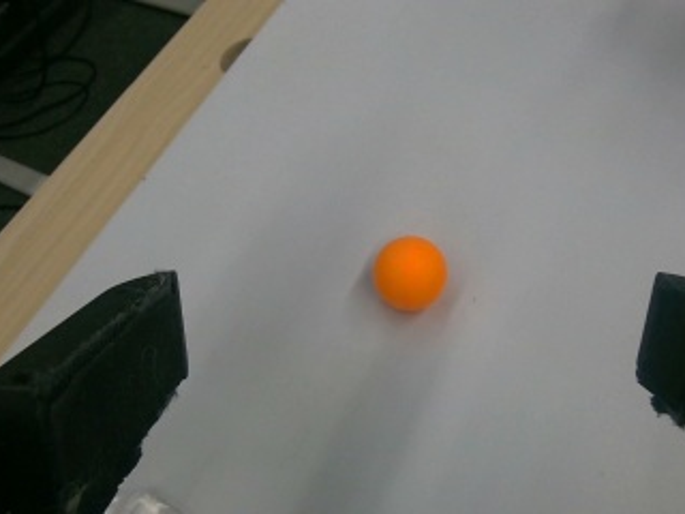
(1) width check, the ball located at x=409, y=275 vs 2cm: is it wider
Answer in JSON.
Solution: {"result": true}
